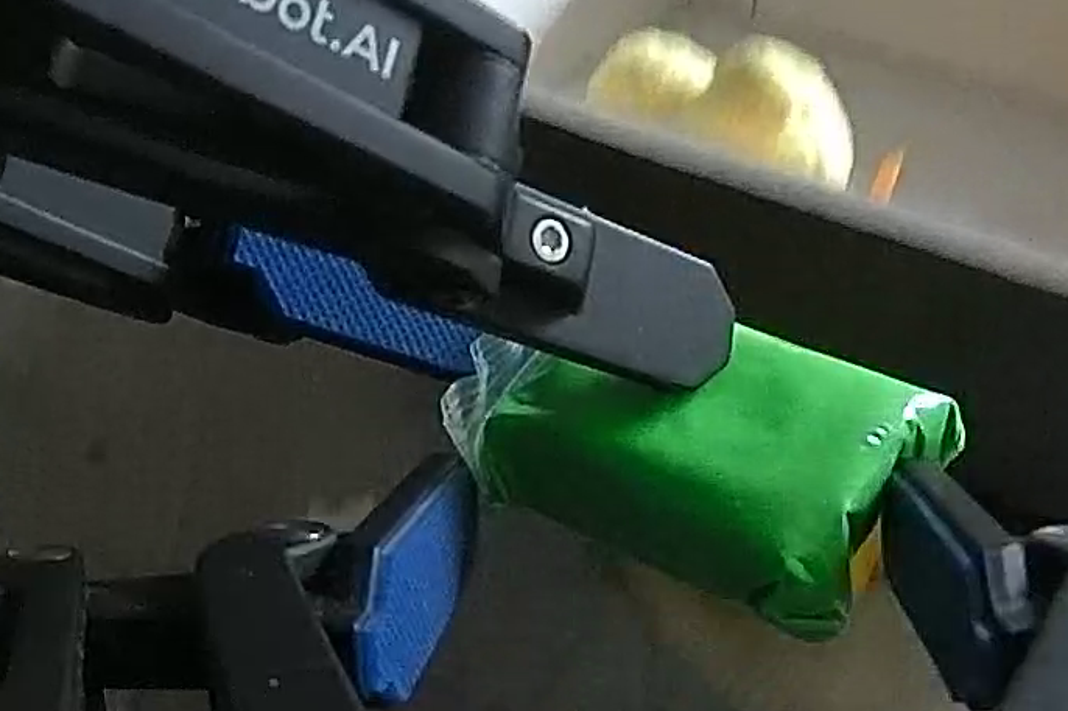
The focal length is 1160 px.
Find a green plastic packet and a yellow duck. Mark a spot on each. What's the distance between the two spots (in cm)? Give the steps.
Green plastic packet: at (752, 481), depth ≈ 12.9 cm
Yellow duck: at (760, 101), depth ≈ 28.0 cm
Difference across the image ≈ 5.6 cm
Depth difference = 28.0 - 12.9 = 15.1 cm
Straight-line distance = √(difference across the image² + depth difference²) = √(5.6² + 15.1²) = 16.1 cm
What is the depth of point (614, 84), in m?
0.32
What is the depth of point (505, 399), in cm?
14.6
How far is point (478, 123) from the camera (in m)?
0.10
